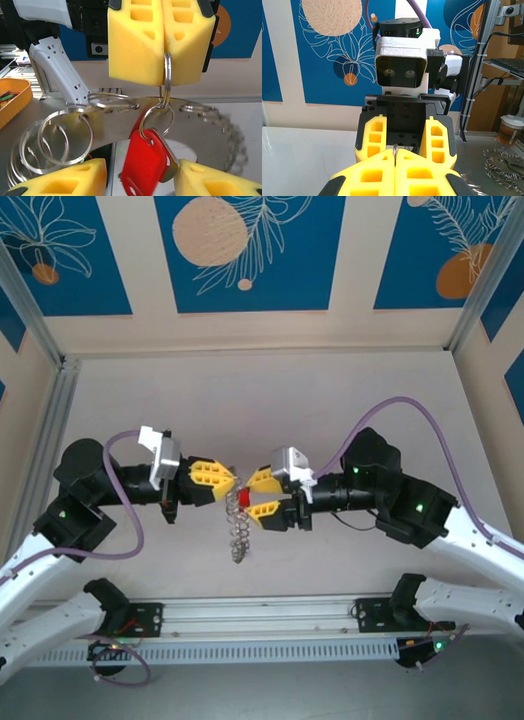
Question: How far are the gripper fingertips from the red key @ (x=143, y=169)?
Answer: about 0.005 metres

